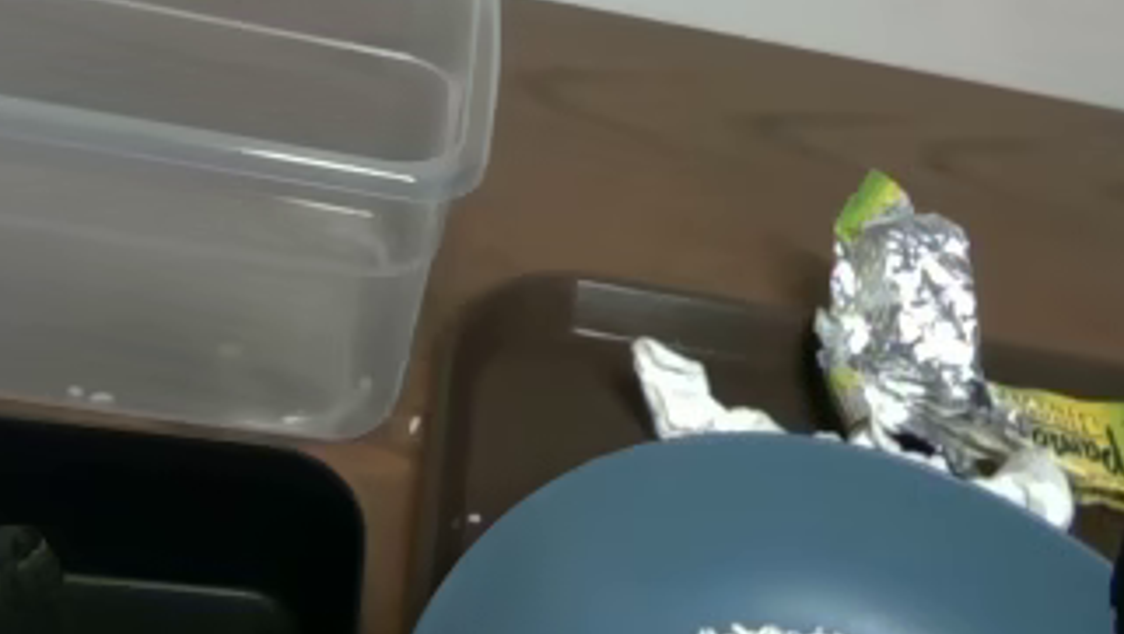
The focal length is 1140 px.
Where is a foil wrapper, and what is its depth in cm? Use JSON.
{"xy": [901, 338], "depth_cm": 36.3}
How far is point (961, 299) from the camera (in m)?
0.372
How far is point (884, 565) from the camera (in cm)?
29.1
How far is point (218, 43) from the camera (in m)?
0.374
